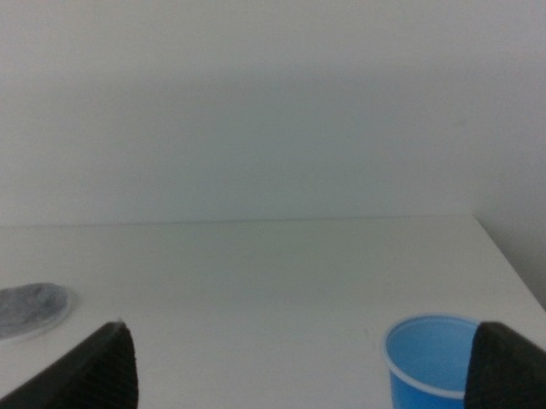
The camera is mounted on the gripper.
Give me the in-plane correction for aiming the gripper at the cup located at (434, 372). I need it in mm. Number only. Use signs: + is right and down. [+88, +122]
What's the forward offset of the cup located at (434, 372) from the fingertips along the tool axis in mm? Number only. 171
